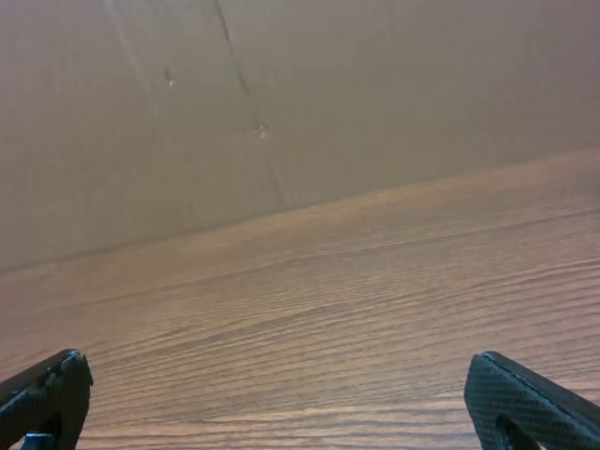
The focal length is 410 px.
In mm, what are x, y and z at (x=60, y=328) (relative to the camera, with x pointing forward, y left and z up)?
(510, 313, -135)

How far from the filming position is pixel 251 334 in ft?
1.317

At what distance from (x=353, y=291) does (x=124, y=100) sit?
1.414 feet

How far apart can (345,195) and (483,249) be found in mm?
252

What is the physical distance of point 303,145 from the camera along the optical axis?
60.1 centimetres

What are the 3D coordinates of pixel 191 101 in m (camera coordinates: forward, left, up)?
(0.576, 0.156, 0.178)

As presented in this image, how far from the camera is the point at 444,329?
0.344 meters

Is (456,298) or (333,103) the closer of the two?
(456,298)

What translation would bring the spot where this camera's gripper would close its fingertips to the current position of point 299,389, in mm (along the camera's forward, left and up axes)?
(231, -5, -98)

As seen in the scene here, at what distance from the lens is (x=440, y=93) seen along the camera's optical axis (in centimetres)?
55.8

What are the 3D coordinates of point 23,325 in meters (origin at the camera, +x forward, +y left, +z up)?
(0.541, 0.386, -0.141)

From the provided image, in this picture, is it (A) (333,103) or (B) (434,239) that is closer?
(B) (434,239)

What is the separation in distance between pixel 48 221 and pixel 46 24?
329 millimetres

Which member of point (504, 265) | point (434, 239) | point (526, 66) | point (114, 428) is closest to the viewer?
point (114, 428)

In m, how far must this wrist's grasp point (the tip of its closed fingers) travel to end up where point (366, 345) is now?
0.271

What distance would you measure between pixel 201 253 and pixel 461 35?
1.500 feet

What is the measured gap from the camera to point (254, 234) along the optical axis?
60.5 cm

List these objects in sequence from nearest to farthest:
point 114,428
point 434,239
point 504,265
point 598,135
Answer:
point 114,428, point 504,265, point 434,239, point 598,135

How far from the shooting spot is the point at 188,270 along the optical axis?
0.559 m

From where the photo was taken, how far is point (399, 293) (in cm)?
39.9

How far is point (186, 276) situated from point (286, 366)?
0.809 ft

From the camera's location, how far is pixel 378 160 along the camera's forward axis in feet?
1.993

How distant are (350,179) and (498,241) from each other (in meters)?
0.247

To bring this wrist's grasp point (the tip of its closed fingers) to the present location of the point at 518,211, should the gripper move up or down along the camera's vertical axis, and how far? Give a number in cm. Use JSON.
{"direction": "up", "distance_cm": 4.9}

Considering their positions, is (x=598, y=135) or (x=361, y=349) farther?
(x=598, y=135)

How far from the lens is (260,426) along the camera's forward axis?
30.3cm

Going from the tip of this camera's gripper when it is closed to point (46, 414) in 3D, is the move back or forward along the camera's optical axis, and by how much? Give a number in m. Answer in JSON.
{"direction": "back", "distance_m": 0.019}
